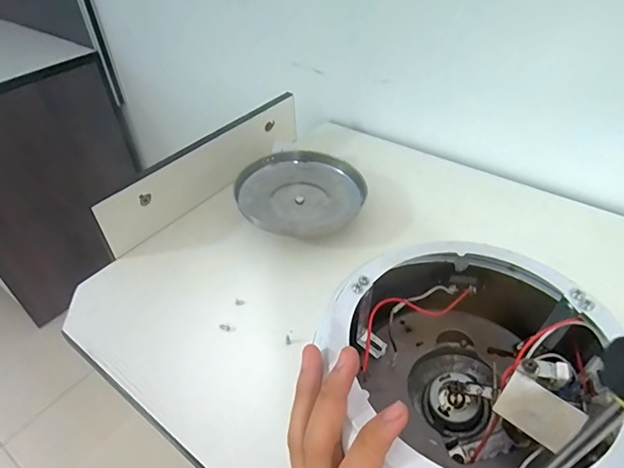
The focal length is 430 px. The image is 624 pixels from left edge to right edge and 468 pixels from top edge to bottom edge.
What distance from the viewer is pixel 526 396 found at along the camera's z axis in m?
0.278

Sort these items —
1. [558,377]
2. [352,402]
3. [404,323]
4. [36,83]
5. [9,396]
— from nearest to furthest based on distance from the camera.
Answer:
[352,402] → [558,377] → [404,323] → [36,83] → [9,396]

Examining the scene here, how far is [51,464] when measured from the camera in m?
1.132

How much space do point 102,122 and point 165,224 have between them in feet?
3.295

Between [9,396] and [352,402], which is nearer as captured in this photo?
[352,402]

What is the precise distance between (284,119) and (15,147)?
100.2 cm

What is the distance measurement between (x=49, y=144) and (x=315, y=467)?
1.484 metres

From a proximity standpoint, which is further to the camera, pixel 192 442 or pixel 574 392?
pixel 192 442

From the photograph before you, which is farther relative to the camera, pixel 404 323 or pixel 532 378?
pixel 404 323

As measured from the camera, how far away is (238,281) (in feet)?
1.848

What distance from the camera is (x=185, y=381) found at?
0.488m

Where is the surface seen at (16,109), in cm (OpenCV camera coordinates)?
(-81.2, -34.3, 117.9)

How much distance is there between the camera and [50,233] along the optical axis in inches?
63.92

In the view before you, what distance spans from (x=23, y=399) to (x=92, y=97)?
1017mm

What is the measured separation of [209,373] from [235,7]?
109.5 centimetres

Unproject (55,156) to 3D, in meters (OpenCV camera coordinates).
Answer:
(-0.856, -0.259, 1.430)

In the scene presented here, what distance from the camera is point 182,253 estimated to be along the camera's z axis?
59.9 cm

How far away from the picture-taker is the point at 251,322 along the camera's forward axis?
518mm

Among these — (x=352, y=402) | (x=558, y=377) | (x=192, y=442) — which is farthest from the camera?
(x=192, y=442)

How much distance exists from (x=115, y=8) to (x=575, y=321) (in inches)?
48.89

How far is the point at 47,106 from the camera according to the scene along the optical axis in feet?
4.074

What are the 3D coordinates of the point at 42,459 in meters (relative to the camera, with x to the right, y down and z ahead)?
(-0.710, 0.596, 1.130)

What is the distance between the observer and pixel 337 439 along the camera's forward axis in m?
0.240
